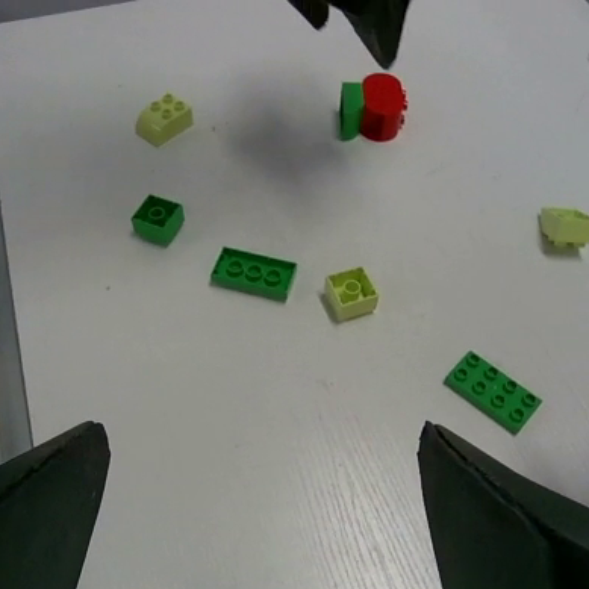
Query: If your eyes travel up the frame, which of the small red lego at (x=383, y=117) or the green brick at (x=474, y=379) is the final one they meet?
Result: the small red lego
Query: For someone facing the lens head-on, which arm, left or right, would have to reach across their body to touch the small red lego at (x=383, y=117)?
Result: right
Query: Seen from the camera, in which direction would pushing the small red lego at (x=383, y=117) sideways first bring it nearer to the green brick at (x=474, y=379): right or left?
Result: right
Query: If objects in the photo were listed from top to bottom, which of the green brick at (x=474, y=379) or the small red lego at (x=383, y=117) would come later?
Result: the green brick
